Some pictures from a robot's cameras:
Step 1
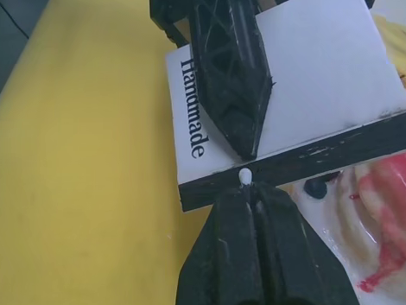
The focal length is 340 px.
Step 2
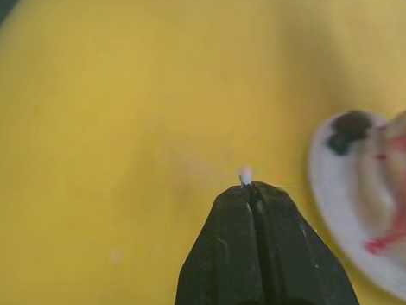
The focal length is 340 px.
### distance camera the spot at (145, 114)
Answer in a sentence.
By my estimate, the spot at (145, 114) is 0.175 m from the camera.

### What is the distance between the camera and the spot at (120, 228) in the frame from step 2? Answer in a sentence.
The scene depth at the spot at (120, 228) in the frame from step 2 is 0.142 m.

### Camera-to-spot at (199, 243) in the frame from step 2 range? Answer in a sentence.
The spot at (199, 243) in the frame from step 2 is at a depth of 0.072 m.

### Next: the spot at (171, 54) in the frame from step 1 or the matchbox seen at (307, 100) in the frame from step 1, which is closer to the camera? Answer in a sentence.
Of the two, the spot at (171, 54) in the frame from step 1 and the matchbox seen at (307, 100) in the frame from step 1, the one nearest the camera is the matchbox seen at (307, 100) in the frame from step 1.

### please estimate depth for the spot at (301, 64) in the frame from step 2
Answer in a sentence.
The distance from the camera to the spot at (301, 64) in the frame from step 2 is 0.248 m.

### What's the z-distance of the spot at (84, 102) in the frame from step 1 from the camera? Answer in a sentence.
The spot at (84, 102) in the frame from step 1 sits 0.222 m from the camera.

